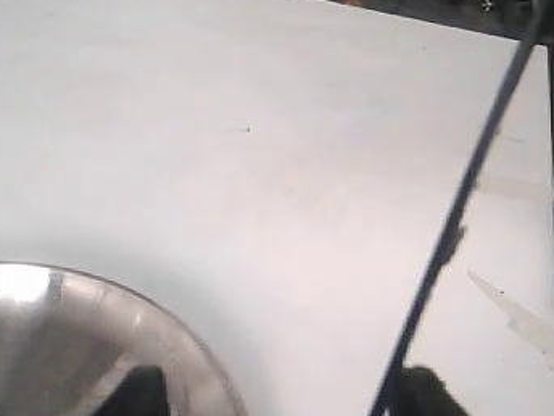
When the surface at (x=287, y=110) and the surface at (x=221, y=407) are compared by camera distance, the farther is the surface at (x=287, y=110).
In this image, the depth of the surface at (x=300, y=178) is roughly 524 mm.
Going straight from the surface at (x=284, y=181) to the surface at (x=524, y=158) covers 176 mm.
